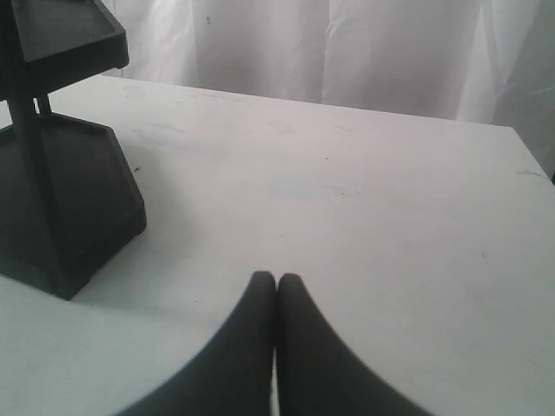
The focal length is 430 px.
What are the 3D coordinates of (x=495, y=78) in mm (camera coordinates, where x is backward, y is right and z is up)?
(-609, 307, 183)

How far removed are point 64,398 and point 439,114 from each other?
60.8cm

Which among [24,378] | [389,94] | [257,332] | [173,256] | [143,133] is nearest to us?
[257,332]

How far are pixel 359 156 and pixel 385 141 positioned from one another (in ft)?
0.185

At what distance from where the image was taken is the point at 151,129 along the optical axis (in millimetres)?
559

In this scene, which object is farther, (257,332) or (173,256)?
(173,256)

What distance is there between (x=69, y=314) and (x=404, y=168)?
0.372 metres

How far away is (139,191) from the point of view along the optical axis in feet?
1.345

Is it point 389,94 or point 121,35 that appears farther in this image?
point 389,94

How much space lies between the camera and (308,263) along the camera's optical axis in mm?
382

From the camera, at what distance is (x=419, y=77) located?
640mm

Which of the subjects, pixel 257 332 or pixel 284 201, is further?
pixel 284 201

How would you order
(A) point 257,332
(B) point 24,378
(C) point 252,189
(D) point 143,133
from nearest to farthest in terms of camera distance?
(A) point 257,332 → (B) point 24,378 → (C) point 252,189 → (D) point 143,133

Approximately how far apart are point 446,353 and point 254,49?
1.742ft

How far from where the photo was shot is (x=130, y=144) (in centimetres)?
52.2

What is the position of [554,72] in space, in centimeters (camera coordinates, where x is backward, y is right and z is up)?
(-58.9, 37.8, 18.6)

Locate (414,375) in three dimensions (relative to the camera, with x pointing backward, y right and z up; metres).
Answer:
(-0.310, 0.096, -0.117)

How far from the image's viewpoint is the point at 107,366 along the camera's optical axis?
311 mm

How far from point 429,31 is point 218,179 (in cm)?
36.9

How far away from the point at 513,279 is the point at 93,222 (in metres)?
0.358

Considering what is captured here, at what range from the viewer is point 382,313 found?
1.130 ft

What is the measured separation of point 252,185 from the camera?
46.3 cm

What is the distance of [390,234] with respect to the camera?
41.2 cm
